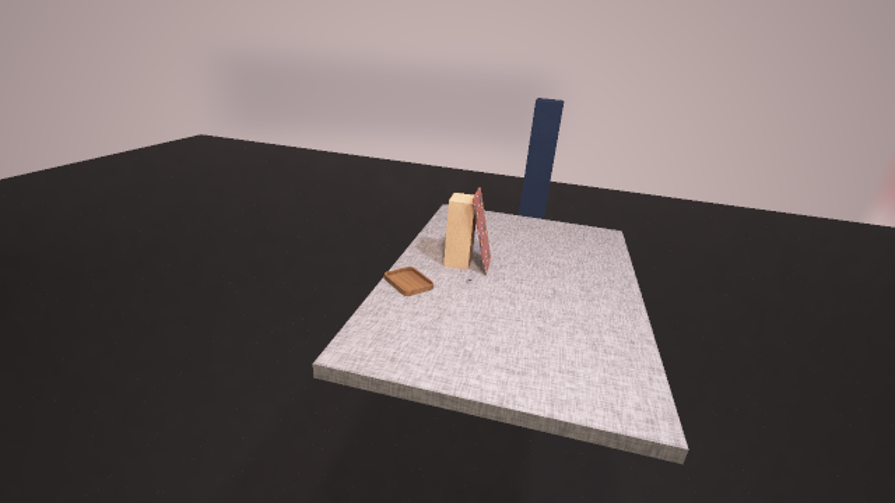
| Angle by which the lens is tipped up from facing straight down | 65° |
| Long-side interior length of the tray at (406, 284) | 8 centimetres |
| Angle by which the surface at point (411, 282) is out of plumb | 86° |
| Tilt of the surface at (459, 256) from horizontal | 90° |
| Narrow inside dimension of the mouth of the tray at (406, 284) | 6 centimetres |
